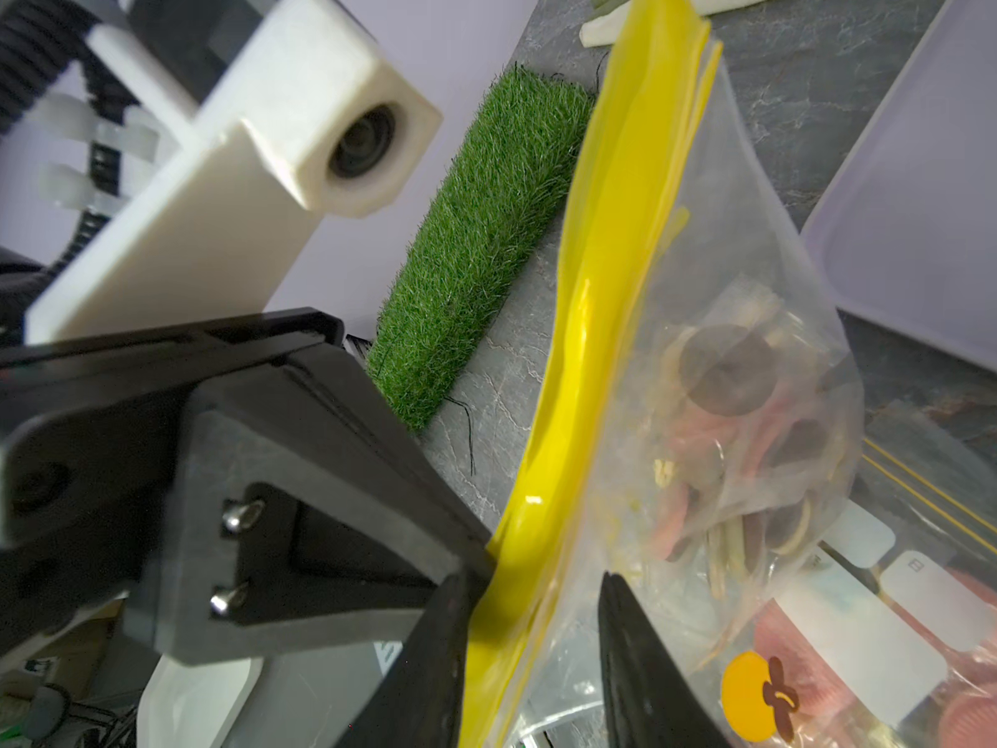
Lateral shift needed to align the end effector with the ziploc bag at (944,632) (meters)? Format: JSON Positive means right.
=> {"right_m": 0.139}
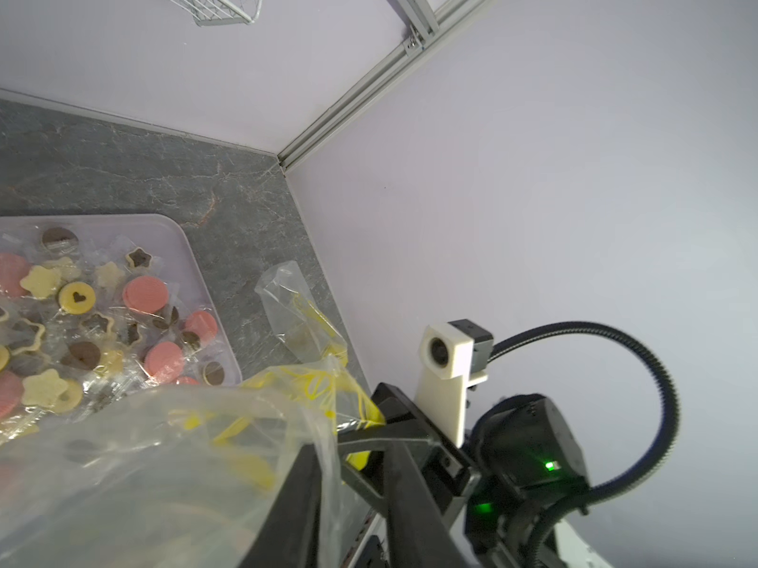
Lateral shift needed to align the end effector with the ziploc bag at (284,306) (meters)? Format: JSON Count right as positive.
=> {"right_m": -0.101}
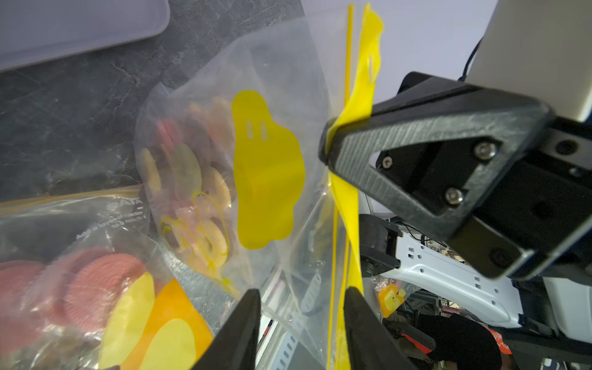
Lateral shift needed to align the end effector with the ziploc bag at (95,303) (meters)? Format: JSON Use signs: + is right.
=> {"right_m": -0.126}
